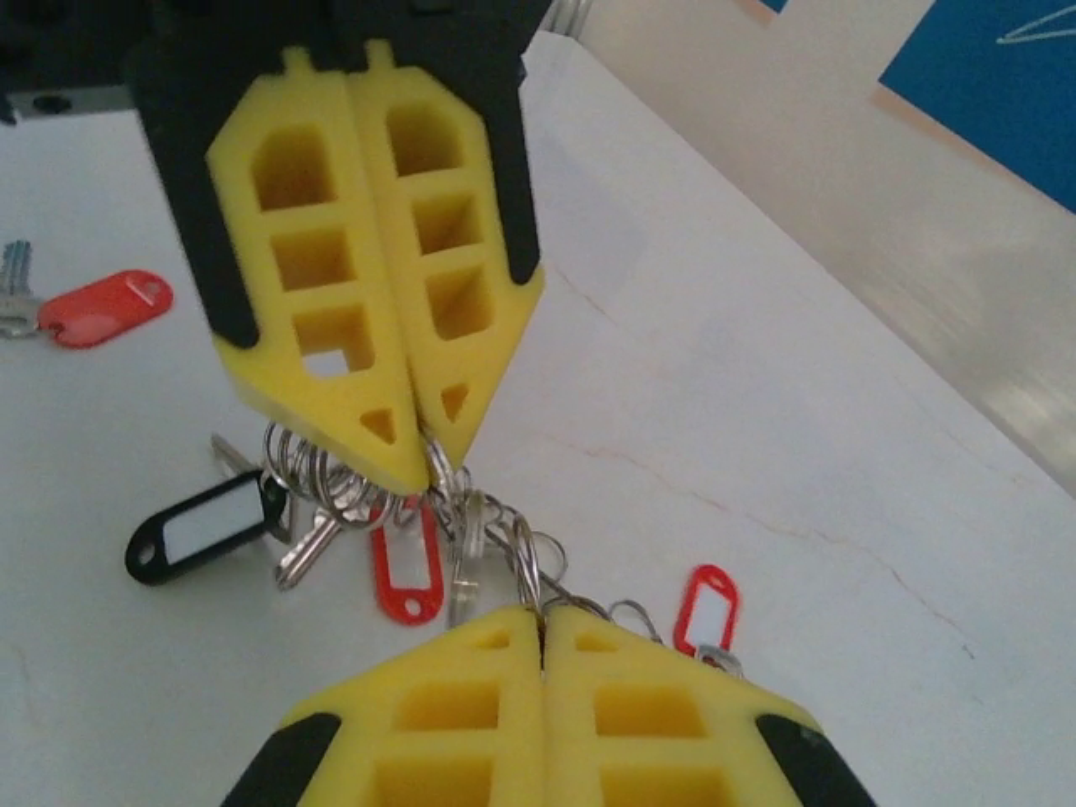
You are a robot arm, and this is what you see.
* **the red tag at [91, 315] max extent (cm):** 4.5
